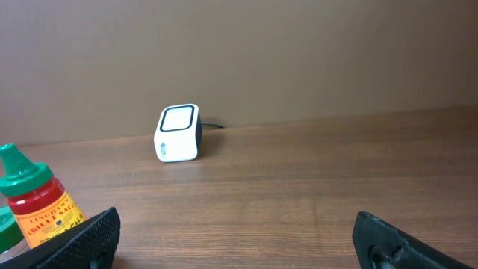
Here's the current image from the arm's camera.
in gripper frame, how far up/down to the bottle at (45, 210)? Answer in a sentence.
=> Move 93 millimeters down.
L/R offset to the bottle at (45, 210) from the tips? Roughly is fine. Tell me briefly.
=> Should be 186 millimeters left.
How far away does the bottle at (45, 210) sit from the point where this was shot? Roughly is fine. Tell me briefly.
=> 233 millimeters, roughly.
